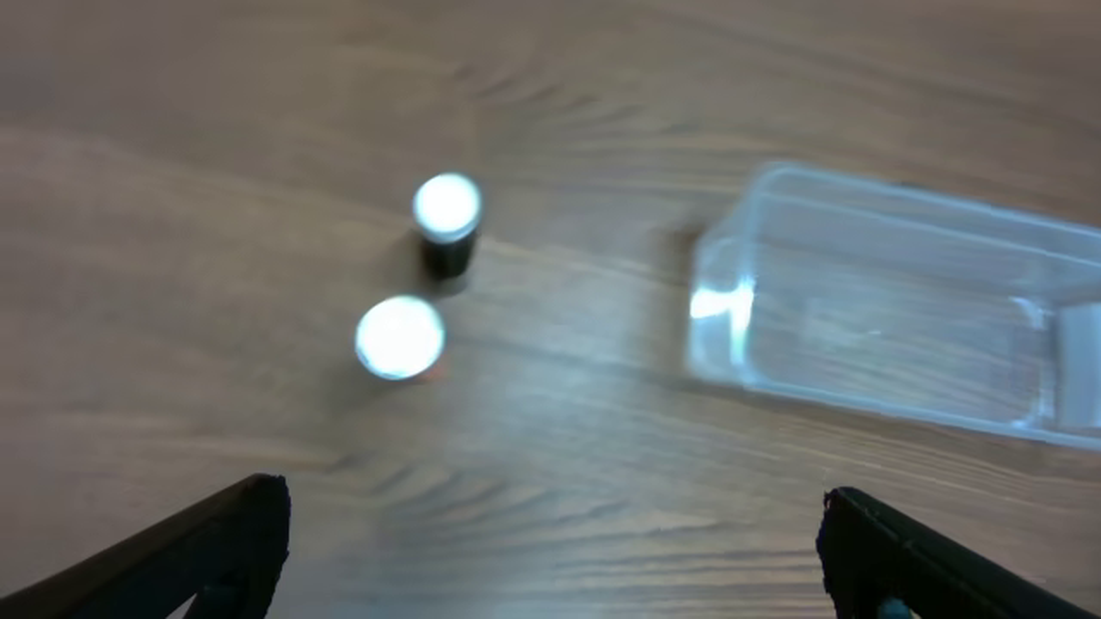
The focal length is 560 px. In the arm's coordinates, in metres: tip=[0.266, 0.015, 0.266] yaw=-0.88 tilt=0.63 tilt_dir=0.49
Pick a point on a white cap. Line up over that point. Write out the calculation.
White cap: at (399, 332)
Spot straight below the gripper: (487, 425)
Gap right in the picture ≈ -0.042 m
Gap up in the picture ≈ 0.045 m
Picture right, in the arm's axes = (cos(yaw), sin(yaw)) = (cos(-0.88), sin(-0.88)) = (0.637, -0.771)
Picture up, in the arm's axes = (-sin(yaw), cos(yaw)) = (0.771, 0.637)
Move = gap right × picture right + gap up × picture up = -0.042 × (0.637, -0.771) + 0.045 × (0.771, 0.637) = (0.008, 0.061) m
New position = tip + move = (0.266, 0.015) + (0.008, 0.061) = (0.274, 0.076) m
Length of the move = √(0.008² + 0.061²) = 0.062 m
Lined up already (within 0.02 m)? 0.062 ≥ 0.02, so no
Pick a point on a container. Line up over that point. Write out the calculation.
Container: at (897, 300)
Spot straight below the gripper: (487, 425)
Gap right in the picture ≈ 0.308 m
Gap up in the picture ≈ 0.095 m
Picture right, in the arm's axes = (cos(yaw), sin(yaw)) = (cos(-0.88), sin(-0.88)) = (0.637, -0.771)
Picture up, in the arm's axes = (-sin(yaw), cos(yaw)) = (0.771, 0.637)
Move = gap right × picture right + gap up × picture up = 0.308 × (0.637, -0.771) + 0.095 × (0.771, 0.637) = (0.269, -0.177) m
New position = tip + move = (0.266, 0.015) + (0.269, -0.177) = (0.535, -0.162) m
Length of the move = √(0.269² + (-0.177)²) = 0.322 m
Lined up already (within 0.02 m)? 0.322 ≥ 0.02, so no
